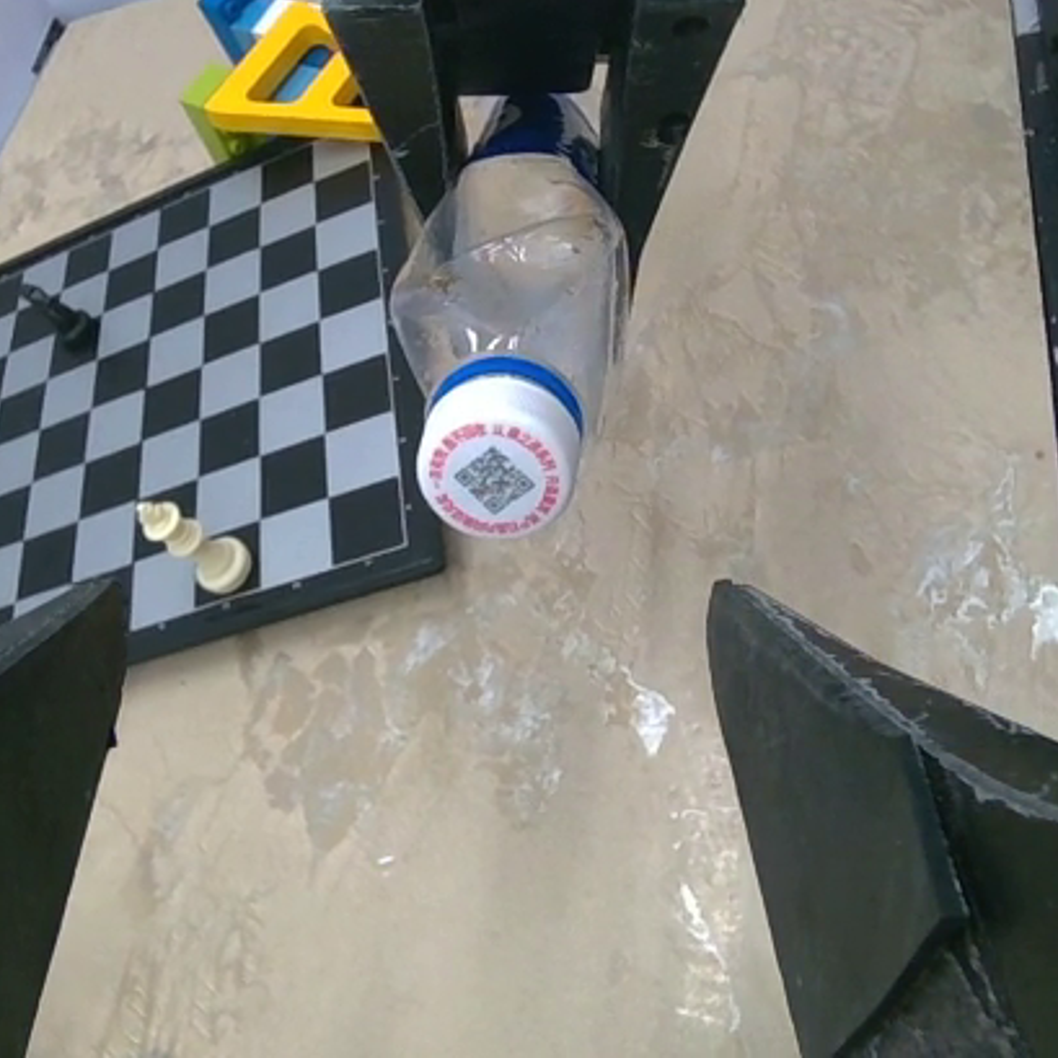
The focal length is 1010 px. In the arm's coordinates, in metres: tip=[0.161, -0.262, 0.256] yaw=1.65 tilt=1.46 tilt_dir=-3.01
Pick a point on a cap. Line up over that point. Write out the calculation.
Cap: pixel (508, 422)
Spot straight below the gripper: (739, 897)
Offset right in the image ≈ 0.011 m (as if seen from straight overhead; perspective puts the point's pixel left of the landing spot)
Offset up in the image ≈ 0.040 m
Image right, in the arm's axes = (cos(yaw), sin(yaw)) = (cos(1.65), sin(1.65)) = (-0.079, 0.997)
Image up, in the arm's axes = (-sin(yaw), cos(yaw)) = (-0.997, -0.079)
Move = offset right · image right + offset up · image up = 0.011 · (-0.079, 0.997) + 0.040 · (-0.997, -0.079) = (-0.041, 0.008) m
Target = tip + move = (0.161, -0.262) + (-0.041, 0.008) = (0.120, -0.254) m
Distance to move = √((-0.041)² + 0.008²) = 0.042 m
Lined up to begin with (within 0.02 m)? 0.042 ≥ 0.02, so no
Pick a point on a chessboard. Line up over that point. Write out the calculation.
Chessboard: pixel (241, 391)
Spot straight below the gripper: (739, 897)
Offset right in the image ≈ -0.206 m
Offset up in the image ≈ 0.251 m
Image right, in the arm's axes = (cos(yaw), sin(yaw)) = (cos(1.65), sin(1.65)) = (-0.079, 0.997)
Image up, in the arm's axes = (-sin(yaw), cos(yaw)) = (-0.997, -0.079)
Move = offset right · image right + offset up · image up = -0.206 · (-0.079, 0.997) + 0.251 · (-0.997, -0.079) = (-0.234, -0.225) m
Target = tip + move = (0.161, -0.262) + (-0.234, -0.225) = (-0.073, -0.487) m
Distance to move = √((-0.234)² + (-0.225)²) = 0.325 m
Lined up to begin with (within 0.02 m)? 0.325 ≥ 0.02, so no
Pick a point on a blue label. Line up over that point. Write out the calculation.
Blue label: pixel (547, 125)
Spot straight below the gripper: (739, 897)
Offset right in the image ≈ 0.013 m (as if seen from straight overhead; perspective puts the point's pixel left of the landing spot)
Offset up in the image ≈ 0.159 m
Image right, in the arm's axes = (cos(yaw), sin(yaw)) = (cos(1.65), sin(1.65)) = (-0.079, 0.997)
Image up, in the arm's axes = (-sin(yaw), cos(yaw)) = (-0.997, -0.079)
Move = offset right · image right + offset up · image up = 0.013 · (-0.079, 0.997) + 0.159 · (-0.997, -0.079) = (-0.160, 0.000) m
Target = tip + move = (0.161, -0.262) + (-0.160, 0.000) = (0.001, -0.262) m
Distance to move = √((-0.160)² + 0.000²) = 0.160 m
Lined up to begin with (within 0.02 m)? 0.160 ≥ 0.02, so no
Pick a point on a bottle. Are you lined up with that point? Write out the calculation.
Bottle: pixel (513, 288)
Spot straight below the gripper: (739, 897)
Offset right in the image ≈ 0.010 m (as if seen from straight overhead; perspective puts the point's pixel left of the landing spot)
Offset up in the image ≈ 0.083 m
Image right, in the arm's axes = (cos(yaw), sin(yaw)) = (cos(1.65), sin(1.65)) = (-0.079, 0.997)
Image up, in the arm's axes = (-sin(yaw), cos(yaw)) = (-0.997, -0.079)
Move = offset right · image right + offset up · image up = 0.010 · (-0.079, 0.997) + 0.083 · (-0.997, -0.079) = (-0.084, 0.003) m
Target = tip + move = (0.161, -0.262) + (-0.084, 0.003) = (0.077, -0.259) m
Distance to move = √((-0.084)² + 0.003²) = 0.084 m
Lined up (within 0.02 m)? 0.084 ≥ 0.02, so no
